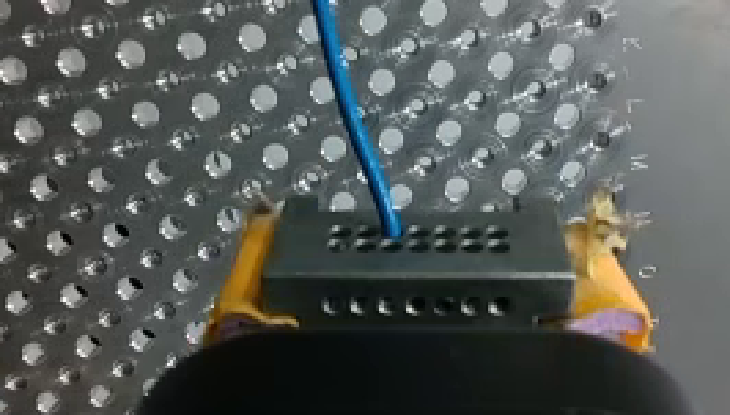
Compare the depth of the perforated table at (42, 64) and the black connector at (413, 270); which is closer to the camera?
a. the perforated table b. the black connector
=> b.
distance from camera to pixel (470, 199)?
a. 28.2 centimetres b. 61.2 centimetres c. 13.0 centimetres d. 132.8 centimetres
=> a.
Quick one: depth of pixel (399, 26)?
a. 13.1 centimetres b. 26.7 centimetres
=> b.
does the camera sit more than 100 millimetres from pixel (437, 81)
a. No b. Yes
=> b.
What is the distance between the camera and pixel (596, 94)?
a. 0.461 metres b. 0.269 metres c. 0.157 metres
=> b.
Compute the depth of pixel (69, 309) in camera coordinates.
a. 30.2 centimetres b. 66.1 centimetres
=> a.
